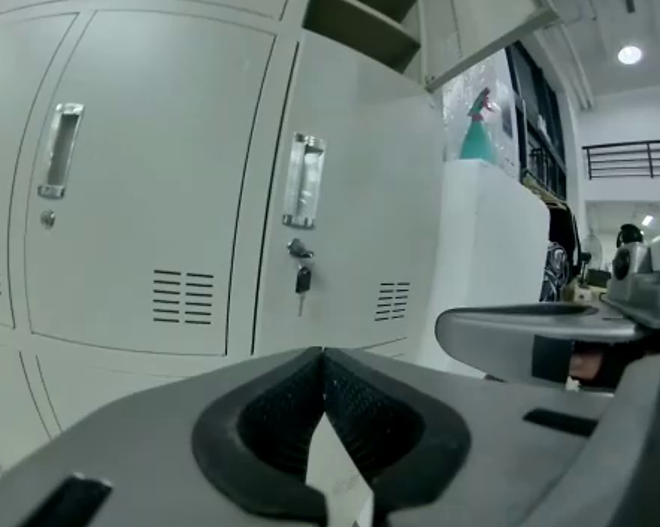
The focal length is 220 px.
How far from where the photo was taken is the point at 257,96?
0.209 m

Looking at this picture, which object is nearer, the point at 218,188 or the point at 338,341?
the point at 218,188

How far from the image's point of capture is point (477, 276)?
36.2cm

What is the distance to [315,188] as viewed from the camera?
25.2 cm

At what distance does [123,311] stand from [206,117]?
0.229m

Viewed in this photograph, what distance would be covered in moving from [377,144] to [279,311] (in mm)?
253

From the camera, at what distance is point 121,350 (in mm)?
192

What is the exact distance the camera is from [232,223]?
226 millimetres

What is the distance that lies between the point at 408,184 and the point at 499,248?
9.47 inches

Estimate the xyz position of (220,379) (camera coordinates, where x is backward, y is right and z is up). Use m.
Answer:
(-0.070, -0.037, -0.041)

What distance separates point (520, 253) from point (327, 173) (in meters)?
0.487

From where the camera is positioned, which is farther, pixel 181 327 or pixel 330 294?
pixel 330 294

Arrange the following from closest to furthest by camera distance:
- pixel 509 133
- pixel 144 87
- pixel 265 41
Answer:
1. pixel 144 87
2. pixel 265 41
3. pixel 509 133

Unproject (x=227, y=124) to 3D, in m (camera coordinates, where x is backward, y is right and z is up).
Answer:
(-0.203, -0.111, 0.149)

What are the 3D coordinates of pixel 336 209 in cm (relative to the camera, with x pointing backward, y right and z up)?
(-26.8, 0.8, 6.5)

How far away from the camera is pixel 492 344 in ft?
0.296

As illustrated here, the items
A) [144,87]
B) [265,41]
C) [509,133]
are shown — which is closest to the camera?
[144,87]

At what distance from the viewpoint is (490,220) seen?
1.166 ft

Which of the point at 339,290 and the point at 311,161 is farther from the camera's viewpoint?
the point at 339,290

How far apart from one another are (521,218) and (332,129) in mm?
471

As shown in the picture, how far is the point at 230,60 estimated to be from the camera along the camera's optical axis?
186mm

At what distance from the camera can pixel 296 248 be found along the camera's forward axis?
249mm

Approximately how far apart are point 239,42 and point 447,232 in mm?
425
